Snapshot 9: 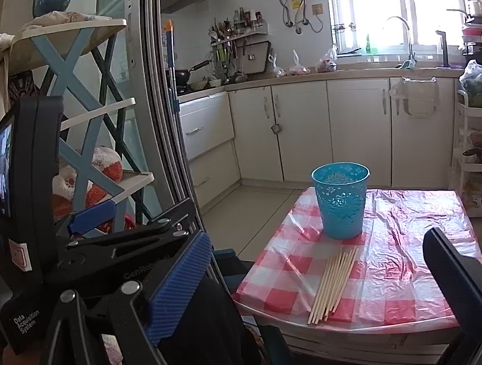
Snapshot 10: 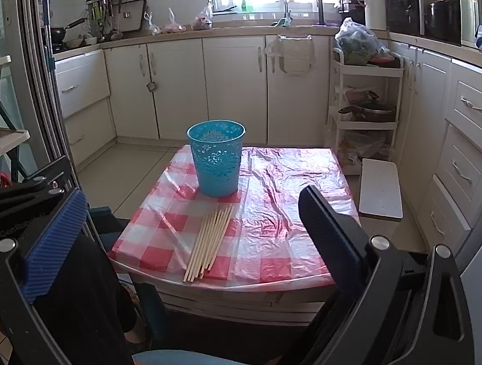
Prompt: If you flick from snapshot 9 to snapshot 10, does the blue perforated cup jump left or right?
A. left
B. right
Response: A

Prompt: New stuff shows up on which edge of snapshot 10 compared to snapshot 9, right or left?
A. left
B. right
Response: B

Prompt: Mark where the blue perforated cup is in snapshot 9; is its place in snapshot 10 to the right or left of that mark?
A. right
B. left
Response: B

